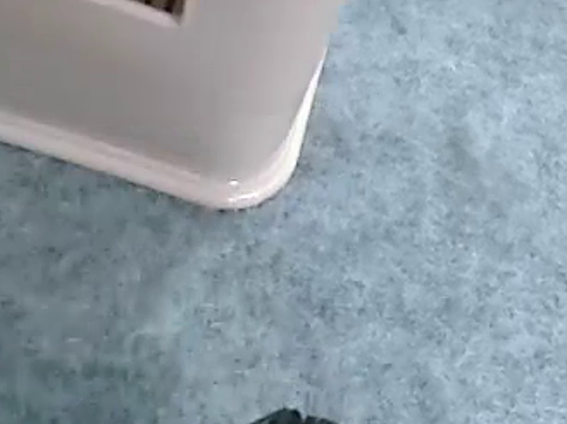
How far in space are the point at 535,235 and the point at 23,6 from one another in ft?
0.422

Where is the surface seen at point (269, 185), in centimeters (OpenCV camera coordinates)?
(-0.3, -0.6, 18.2)

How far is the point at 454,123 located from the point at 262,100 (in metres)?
0.077

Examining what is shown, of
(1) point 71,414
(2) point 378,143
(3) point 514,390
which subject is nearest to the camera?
(1) point 71,414

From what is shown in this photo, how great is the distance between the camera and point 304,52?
0.136 meters

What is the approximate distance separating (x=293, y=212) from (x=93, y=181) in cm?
4.5

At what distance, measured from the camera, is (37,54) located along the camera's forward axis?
149 mm

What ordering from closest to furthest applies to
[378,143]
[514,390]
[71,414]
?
[71,414] < [514,390] < [378,143]

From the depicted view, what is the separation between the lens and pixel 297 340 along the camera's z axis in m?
0.170

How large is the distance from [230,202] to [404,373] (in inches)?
2.17

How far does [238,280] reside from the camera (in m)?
0.174

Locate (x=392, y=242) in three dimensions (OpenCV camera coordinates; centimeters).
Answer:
(2.6, 0.7, 18.6)

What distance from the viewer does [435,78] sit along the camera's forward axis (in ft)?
0.695

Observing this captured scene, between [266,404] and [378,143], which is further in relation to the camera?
[378,143]

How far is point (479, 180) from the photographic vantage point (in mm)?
200

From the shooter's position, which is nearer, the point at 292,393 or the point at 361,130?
the point at 292,393

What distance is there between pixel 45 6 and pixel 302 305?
0.260 feet

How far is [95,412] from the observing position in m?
0.155

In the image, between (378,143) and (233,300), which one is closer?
(233,300)

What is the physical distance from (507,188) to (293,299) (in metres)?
0.067

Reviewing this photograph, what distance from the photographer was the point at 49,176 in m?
0.176

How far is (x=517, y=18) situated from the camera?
22.9cm

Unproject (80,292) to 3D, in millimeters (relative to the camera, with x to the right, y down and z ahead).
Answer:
(-42, 17, 165)
